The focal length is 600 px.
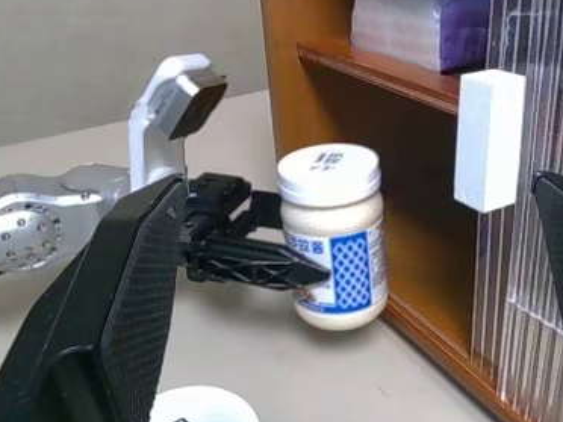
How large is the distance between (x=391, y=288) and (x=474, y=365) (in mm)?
78

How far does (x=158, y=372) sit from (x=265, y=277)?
0.793ft

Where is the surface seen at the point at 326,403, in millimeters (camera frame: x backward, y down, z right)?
(-339, 106, 25)

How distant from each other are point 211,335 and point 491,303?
7.23 inches

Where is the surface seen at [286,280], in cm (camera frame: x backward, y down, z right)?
(-32.9, 3.7, 0.3)

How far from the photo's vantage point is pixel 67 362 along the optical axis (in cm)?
6.9

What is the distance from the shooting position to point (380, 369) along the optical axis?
0.356m

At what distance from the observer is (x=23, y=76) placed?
0.951 m

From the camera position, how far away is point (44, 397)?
0.067 meters

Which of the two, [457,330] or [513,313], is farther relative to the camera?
[457,330]

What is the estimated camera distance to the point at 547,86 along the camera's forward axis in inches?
8.64

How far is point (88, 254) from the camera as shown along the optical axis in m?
0.082

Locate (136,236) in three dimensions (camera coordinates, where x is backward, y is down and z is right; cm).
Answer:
(-8.6, 0.3, -2.0)

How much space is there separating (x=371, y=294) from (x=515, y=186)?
12.1cm

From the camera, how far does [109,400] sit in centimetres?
7.5

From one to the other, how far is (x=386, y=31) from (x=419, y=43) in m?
0.031

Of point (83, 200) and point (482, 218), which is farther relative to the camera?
point (83, 200)

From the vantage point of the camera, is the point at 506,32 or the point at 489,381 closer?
the point at 506,32

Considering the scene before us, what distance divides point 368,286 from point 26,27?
31.55 inches

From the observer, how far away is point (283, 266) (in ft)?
1.070

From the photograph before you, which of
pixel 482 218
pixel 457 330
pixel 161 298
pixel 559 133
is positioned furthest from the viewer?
pixel 457 330

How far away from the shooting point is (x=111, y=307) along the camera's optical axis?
7.4 centimetres

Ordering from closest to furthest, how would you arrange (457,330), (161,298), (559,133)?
(161,298), (559,133), (457,330)
